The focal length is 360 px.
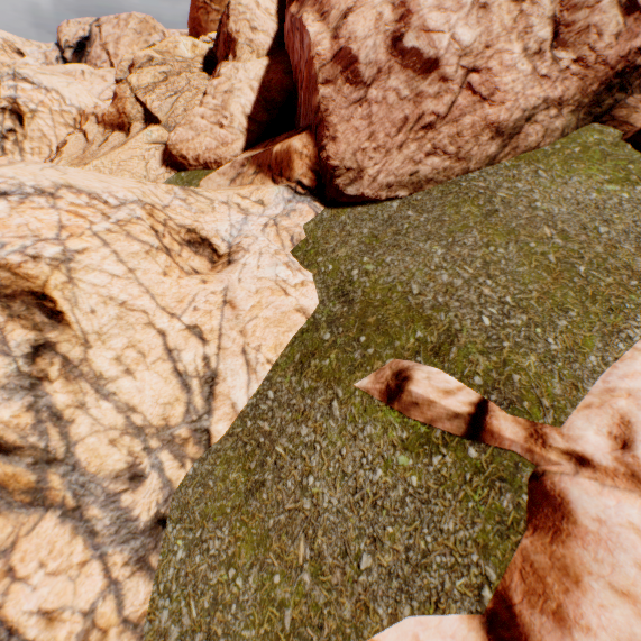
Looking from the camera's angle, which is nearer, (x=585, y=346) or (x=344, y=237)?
(x=585, y=346)

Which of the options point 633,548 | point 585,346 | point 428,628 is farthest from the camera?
point 585,346

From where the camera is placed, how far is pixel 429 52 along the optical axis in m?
4.37

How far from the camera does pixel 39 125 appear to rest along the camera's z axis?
34.3 metres

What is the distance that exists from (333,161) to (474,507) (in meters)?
4.19

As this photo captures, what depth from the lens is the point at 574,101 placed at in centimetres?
439

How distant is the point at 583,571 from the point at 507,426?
2.87ft

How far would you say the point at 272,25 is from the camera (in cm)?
708

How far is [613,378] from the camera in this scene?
2.76 metres

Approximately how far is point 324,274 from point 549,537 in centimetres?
305

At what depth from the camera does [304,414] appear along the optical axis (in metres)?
3.26

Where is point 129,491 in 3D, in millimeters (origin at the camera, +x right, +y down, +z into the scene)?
(-1552, 1382, 2888)

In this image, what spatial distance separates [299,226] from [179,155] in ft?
10.3

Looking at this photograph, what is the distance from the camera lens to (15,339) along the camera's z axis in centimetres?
269

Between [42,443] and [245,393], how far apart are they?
1.66 metres

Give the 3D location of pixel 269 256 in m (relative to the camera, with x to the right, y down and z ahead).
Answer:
(-0.62, -0.78, 4.34)

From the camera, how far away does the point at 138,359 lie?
3.21 m

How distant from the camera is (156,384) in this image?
3.31 m

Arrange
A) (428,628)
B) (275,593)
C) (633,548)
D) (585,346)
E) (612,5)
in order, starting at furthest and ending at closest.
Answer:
1. (612,5)
2. (585,346)
3. (275,593)
4. (428,628)
5. (633,548)

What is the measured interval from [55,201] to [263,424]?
2825 millimetres

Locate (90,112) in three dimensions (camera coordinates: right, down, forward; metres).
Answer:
(-17.69, -15.96, 26.50)

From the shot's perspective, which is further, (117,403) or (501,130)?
(501,130)

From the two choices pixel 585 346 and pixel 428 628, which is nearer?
pixel 428 628
